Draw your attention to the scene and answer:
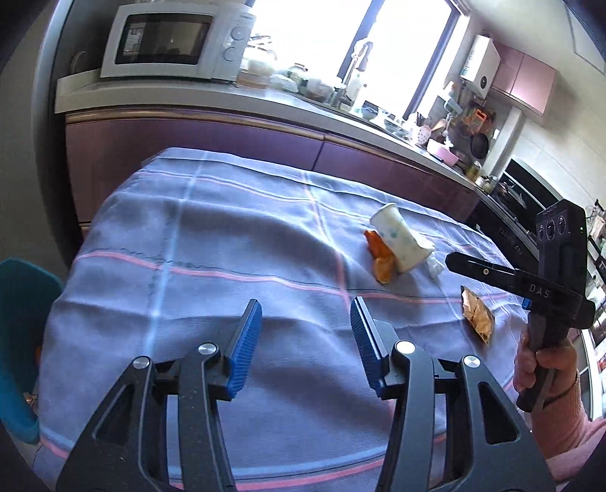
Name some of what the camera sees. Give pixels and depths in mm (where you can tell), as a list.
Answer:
- gold-brown wrapper (478, 319): 246 mm
- crumpled white tissue (433, 266): 301 mm
- teal bin (22, 340)
- blue checked tablecloth (212, 242): 195 mm
- white paper cup (398, 238): 251 mm
- microwave (171, 41)

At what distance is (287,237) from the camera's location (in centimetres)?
22.9

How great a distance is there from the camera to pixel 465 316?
0.252m

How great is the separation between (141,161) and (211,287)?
47.5cm

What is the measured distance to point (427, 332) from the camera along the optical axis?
21.3 centimetres

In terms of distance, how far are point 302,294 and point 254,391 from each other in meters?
0.093

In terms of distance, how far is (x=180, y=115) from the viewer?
0.403 meters

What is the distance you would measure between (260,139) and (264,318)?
507mm

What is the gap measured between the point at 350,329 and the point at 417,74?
6.263 ft

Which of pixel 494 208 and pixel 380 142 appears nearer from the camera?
pixel 380 142

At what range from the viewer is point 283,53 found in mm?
887

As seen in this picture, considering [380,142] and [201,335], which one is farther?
[380,142]

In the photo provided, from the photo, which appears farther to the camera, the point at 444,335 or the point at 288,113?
the point at 288,113

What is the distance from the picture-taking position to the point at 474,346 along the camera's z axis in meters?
0.219

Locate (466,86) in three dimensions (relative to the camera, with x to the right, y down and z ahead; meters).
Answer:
(1.324, -1.311, 1.224)

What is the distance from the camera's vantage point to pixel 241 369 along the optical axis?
78 mm

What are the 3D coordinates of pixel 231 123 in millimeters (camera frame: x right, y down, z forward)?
(-175, -287, 475)

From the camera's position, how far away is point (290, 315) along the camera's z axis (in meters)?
0.165
